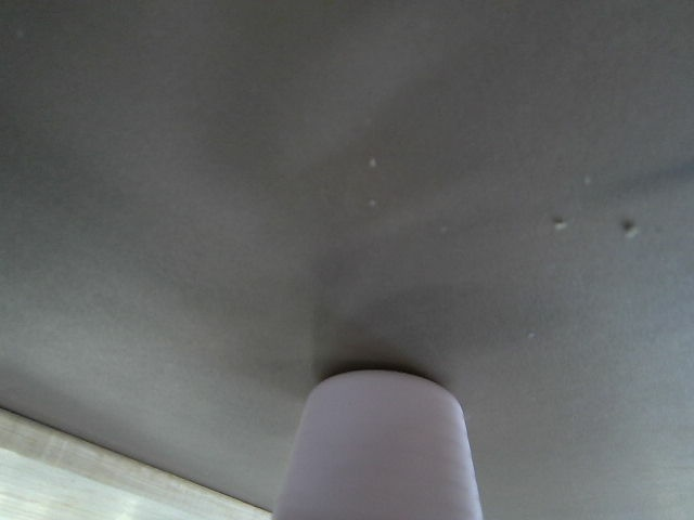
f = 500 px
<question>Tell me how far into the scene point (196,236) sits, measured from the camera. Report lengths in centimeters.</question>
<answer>Approximately 12.6 cm</answer>
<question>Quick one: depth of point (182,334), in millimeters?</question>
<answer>Approximately 167 mm</answer>
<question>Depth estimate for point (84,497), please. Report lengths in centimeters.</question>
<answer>Approximately 32.0 cm</answer>
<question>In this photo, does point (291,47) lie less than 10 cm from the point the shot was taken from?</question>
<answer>Yes</answer>
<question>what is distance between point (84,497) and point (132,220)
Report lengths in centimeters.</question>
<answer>Approximately 28.0 cm</answer>
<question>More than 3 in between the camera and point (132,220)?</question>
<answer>Yes</answer>
